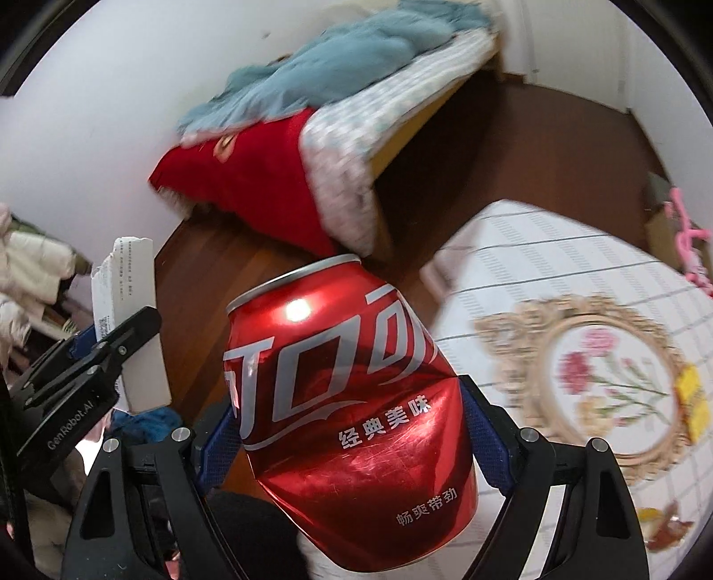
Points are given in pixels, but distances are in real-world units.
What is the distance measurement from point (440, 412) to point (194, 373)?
110.7cm

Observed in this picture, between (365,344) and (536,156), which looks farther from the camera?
(536,156)

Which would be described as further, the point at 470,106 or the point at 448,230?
the point at 470,106

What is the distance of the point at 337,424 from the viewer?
83mm

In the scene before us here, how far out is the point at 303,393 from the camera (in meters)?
0.080

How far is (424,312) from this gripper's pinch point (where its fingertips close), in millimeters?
666

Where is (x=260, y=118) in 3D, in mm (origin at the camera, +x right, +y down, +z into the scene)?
(-270, -531, 627)

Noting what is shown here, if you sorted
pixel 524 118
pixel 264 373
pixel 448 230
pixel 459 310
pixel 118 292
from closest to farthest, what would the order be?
pixel 264 373
pixel 118 292
pixel 459 310
pixel 448 230
pixel 524 118

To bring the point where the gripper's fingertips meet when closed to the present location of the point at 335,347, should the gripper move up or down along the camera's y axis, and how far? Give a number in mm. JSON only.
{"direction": "up", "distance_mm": 23}

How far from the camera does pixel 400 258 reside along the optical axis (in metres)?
0.877

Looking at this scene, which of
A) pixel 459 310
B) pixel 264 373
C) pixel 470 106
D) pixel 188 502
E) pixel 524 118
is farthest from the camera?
pixel 470 106

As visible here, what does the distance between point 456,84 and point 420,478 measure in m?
1.071

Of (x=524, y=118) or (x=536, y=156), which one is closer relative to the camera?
(x=536, y=156)

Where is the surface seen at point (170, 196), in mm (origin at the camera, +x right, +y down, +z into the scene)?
(-1123, -656, 1313)

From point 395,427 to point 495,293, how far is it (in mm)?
256

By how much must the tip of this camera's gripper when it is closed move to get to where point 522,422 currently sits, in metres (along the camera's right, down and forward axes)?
(0.164, 0.080, 0.084)

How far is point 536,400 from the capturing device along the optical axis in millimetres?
218

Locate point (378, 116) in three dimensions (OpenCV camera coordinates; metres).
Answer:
(0.054, -0.415, 0.507)

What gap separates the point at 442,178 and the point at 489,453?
1130 millimetres

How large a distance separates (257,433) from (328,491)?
31 mm

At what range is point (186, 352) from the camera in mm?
1007

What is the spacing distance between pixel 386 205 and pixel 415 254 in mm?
277

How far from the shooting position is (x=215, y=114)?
77.6cm

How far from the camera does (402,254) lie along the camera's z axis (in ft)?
2.901

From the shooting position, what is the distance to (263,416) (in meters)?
0.078

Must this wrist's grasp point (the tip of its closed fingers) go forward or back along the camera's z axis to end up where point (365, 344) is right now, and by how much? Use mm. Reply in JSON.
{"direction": "back", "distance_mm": 45}

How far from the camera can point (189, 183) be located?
3.478ft
